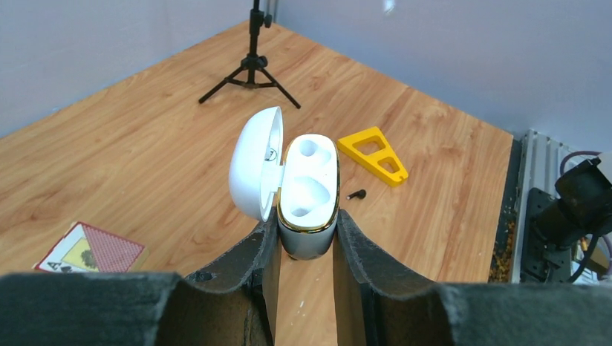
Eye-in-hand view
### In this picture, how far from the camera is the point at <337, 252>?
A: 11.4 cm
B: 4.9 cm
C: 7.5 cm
A: 11.4 cm

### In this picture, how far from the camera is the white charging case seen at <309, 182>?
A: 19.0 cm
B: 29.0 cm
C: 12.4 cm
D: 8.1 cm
C: 12.4 cm

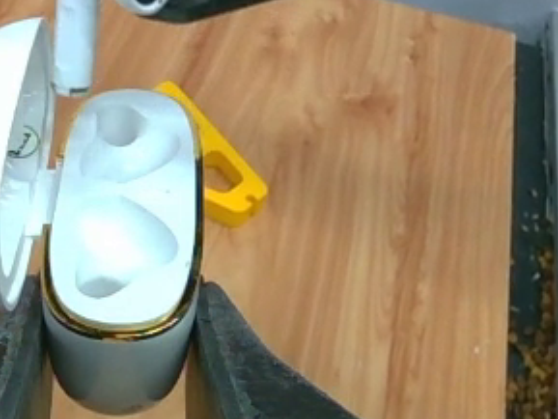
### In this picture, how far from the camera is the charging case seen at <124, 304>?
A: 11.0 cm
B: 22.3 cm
A: 11.0 cm

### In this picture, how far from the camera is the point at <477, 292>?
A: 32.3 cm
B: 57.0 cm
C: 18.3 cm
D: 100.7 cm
B: 57.0 cm

